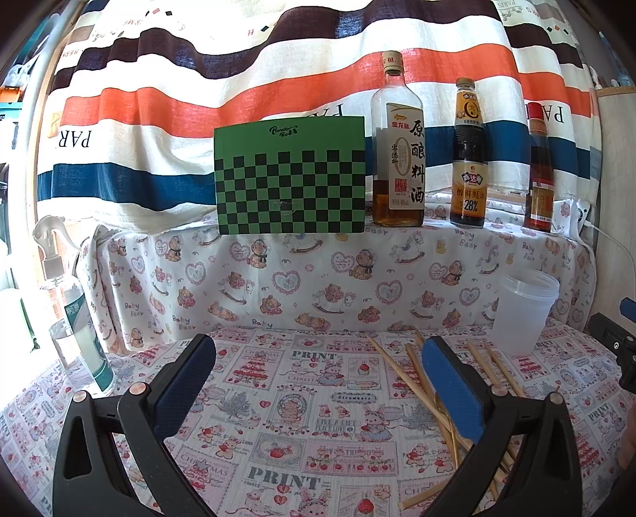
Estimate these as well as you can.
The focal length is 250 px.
- The cooking wine bottle at pixel (397, 146) or the spot at (440, 162): which one is nearer the camera?
= cooking wine bottle at pixel (397, 146)
- How far from the camera would you say the green checkered box at pixel (289, 175) is? Give it in m.
= 0.252
- Tell me how far into the scene the spot at (243, 313) sits, measured from the camera. Give it in m.
= 0.332
- Next, the distance between the cooking wine bottle at pixel (397, 146) and the green checkered box at pixel (289, 175). Give it in m.
= 0.138
- Estimate the distance from the camera to the spot at (361, 141). Give it in m.
= 0.234
- Give an estimate of the distance between the spot at (188, 335) and the oyster sauce bottle at pixel (469, 158). Give it in m.
= 0.511
